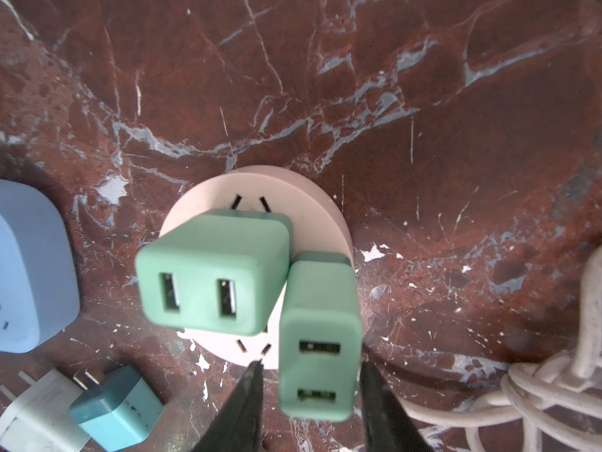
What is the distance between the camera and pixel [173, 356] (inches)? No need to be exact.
I'd estimate 7 inches.
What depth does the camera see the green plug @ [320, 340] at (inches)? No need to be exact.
The green plug @ [320, 340] sits about 3 inches away.
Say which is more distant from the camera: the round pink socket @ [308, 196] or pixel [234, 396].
Farther: the round pink socket @ [308, 196]
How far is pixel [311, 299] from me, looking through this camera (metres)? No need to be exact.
0.08 metres from the camera.
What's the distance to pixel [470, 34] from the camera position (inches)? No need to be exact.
4 inches from the camera.
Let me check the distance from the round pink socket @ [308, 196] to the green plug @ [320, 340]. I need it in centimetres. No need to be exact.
They're about 6 centimetres apart.
